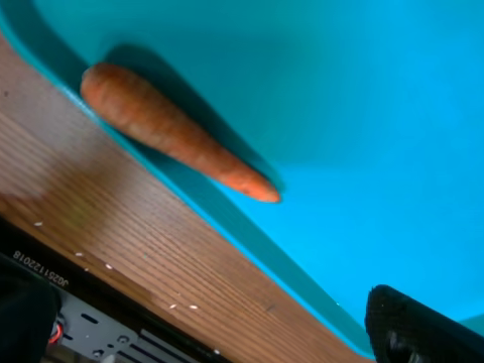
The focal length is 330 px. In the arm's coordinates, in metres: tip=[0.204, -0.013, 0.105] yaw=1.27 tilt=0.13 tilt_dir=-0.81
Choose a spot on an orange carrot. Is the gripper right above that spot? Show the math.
Orange carrot: at (120, 95)
Going straight down, the gripper lands at: (223, 133)
Offset right in the picture: about -0.049 m
Offset up in the picture: about 0.030 m
Picture right, in the arm's axes = (cos(yaw), sin(yaw)) = (cos(1.27), sin(1.27)) = (0.296, 0.955)
Picture up, in the arm's axes = (-sin(yaw), cos(yaw)) = (-0.955, 0.296)
Move = offset right * picture right + offset up * picture up = -0.049 * (0.296, 0.955) + 0.030 * (-0.955, 0.296) = (-0.043, -0.038) m
Target = tip + move = (0.204, -0.013) + (-0.043, -0.038) = (0.161, -0.051) m
Distance to move = sqrt((-0.043)^2 + (-0.038)^2) = 0.057 m
Lined up (within 0.02 m)? 0.057 >= 0.02, so no
